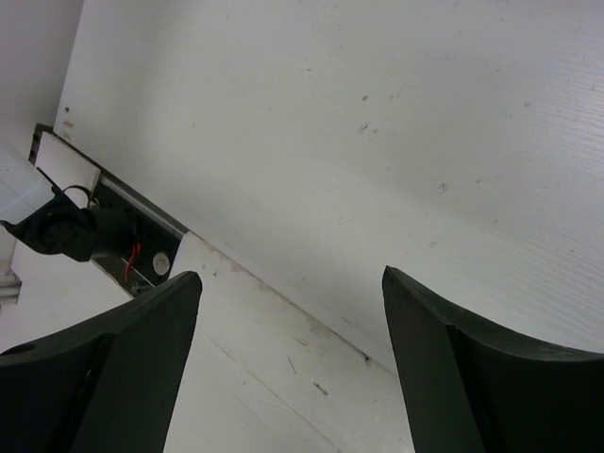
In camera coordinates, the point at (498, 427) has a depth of 6.4 centimetres.
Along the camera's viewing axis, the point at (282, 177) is 38.1 centimetres out.
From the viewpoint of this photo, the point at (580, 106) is 25.3 centimetres away.
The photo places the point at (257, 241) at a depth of 39.7 centimetres.
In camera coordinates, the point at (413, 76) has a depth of 31.3 centimetres.
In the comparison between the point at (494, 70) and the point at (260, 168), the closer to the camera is the point at (494, 70).
